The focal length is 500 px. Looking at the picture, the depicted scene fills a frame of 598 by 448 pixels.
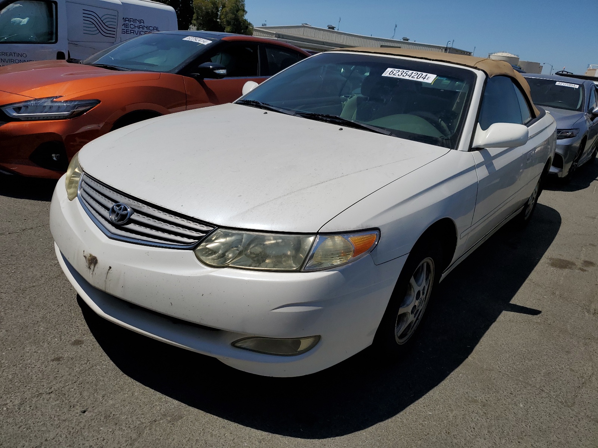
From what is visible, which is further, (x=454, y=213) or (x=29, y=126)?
(x=29, y=126)

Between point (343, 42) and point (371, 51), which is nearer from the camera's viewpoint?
point (371, 51)

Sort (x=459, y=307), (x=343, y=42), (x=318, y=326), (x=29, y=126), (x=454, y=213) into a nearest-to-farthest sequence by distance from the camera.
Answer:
(x=318, y=326), (x=454, y=213), (x=459, y=307), (x=29, y=126), (x=343, y=42)

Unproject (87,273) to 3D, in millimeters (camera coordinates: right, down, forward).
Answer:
(-918, 215, 2152)

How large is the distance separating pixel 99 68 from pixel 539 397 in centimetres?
467

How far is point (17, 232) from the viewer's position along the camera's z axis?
11.9ft

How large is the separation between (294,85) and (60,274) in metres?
2.06

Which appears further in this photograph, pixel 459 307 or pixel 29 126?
pixel 29 126

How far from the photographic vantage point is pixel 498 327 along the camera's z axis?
3189 millimetres

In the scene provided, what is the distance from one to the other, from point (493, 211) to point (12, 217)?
360cm

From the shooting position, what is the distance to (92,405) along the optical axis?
6.85 feet

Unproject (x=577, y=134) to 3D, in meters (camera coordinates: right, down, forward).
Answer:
(4.04, -1.31, 7.20)

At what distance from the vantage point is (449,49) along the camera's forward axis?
130 ft

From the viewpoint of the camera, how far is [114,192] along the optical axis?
2.24 meters

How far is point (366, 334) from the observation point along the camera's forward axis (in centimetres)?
219

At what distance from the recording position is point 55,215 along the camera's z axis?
247cm

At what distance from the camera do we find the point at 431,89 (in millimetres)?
3193

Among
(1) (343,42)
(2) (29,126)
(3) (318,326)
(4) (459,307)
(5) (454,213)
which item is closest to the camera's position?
(3) (318,326)

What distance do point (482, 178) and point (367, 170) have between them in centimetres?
93

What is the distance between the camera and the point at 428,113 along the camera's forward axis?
10.1 feet

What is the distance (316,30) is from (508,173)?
54221 millimetres

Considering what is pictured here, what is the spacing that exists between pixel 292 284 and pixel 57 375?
1206mm

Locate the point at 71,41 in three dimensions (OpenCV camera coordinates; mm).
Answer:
(-3796, -3058, 8281)
